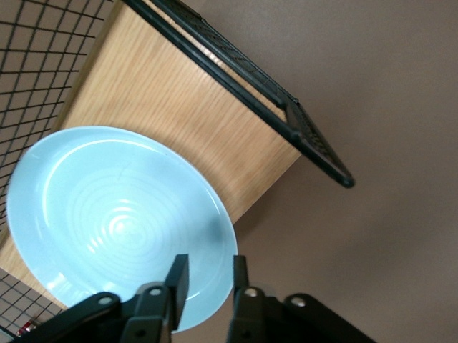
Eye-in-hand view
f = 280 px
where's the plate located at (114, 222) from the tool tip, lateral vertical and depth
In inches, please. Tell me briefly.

Head 3.1 in left, 0.6 in up and 2.2 in forward.

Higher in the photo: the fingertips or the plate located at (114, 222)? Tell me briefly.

In the photo, the plate located at (114, 222) appears higher than the fingertips.

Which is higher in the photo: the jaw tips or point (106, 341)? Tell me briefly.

In the photo, the jaw tips appear higher than point (106, 341).

